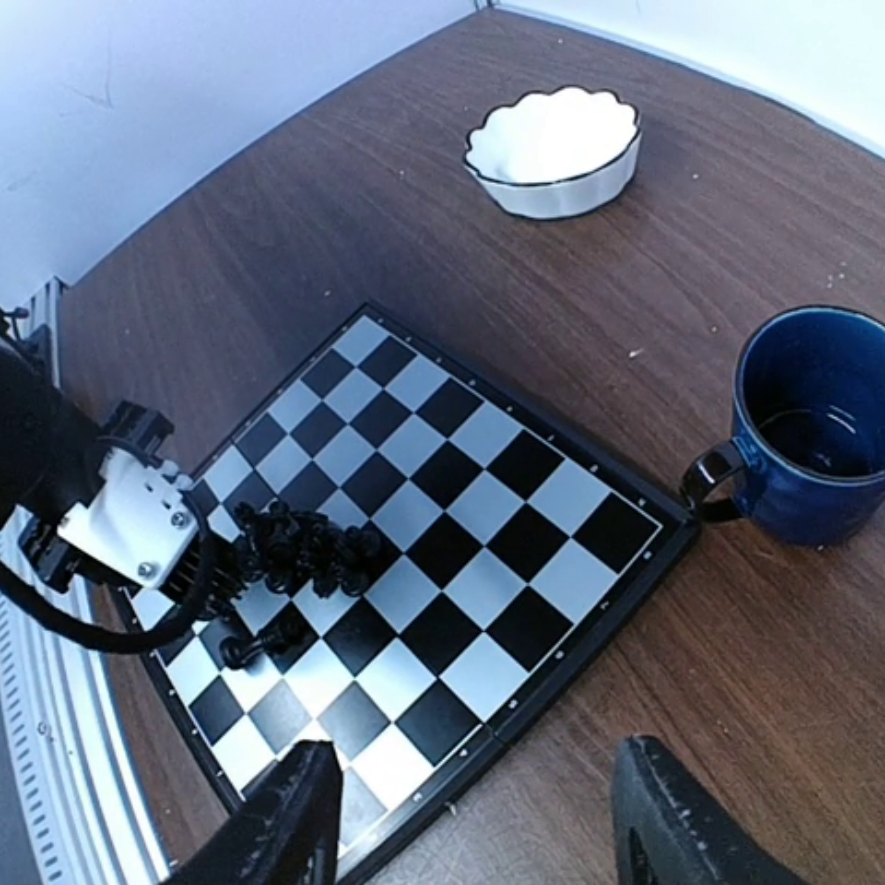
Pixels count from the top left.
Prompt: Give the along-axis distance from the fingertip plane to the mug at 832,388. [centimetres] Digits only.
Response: 20.1

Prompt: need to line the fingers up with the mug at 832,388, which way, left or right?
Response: right

